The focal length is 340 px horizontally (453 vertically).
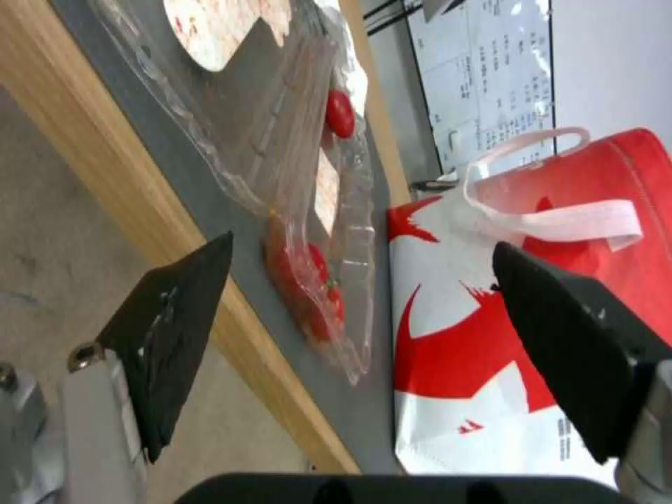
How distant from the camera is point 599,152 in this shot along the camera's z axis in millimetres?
320

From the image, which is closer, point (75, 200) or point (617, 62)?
point (75, 200)

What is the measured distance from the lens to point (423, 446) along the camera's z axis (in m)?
0.320

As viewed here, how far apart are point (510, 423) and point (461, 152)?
3.290 metres

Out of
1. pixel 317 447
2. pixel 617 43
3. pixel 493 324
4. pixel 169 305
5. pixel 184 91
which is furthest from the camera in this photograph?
pixel 617 43

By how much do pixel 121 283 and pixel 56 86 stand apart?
37.44 inches

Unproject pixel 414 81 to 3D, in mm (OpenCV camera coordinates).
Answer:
(740, -1204, 3165)

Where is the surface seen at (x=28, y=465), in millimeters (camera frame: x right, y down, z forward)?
(-59, 30, 64)

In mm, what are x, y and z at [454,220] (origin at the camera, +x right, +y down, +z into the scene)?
(142, -29, 405)

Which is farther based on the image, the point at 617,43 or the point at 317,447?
the point at 617,43

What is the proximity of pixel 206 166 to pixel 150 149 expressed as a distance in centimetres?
2.9

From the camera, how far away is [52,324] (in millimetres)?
747

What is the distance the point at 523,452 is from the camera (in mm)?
311

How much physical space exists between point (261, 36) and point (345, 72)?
5.85 inches

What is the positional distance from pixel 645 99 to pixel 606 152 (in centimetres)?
336.9

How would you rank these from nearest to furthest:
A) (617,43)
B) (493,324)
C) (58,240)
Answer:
(493,324), (58,240), (617,43)

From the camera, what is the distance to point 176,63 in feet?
0.464

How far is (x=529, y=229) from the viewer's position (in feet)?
0.981

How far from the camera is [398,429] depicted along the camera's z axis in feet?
1.087

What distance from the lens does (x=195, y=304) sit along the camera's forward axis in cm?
9.7

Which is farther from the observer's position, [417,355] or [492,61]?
[492,61]

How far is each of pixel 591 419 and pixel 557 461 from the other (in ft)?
0.960

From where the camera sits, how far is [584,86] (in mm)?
2703
